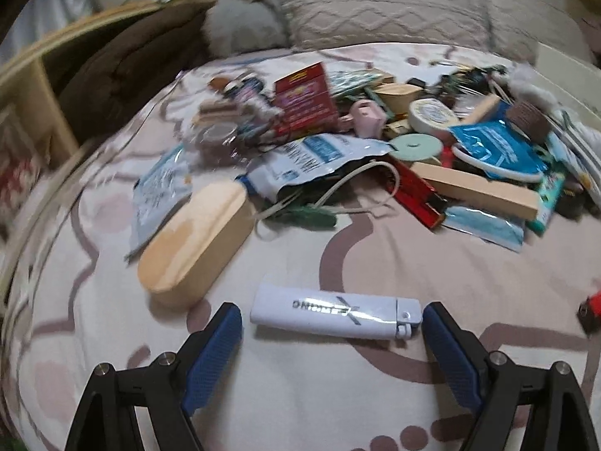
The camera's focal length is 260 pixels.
How much is the width of the white lighter in cm? Answer in a sentence.
The estimated width of the white lighter is 1.9 centimeters.
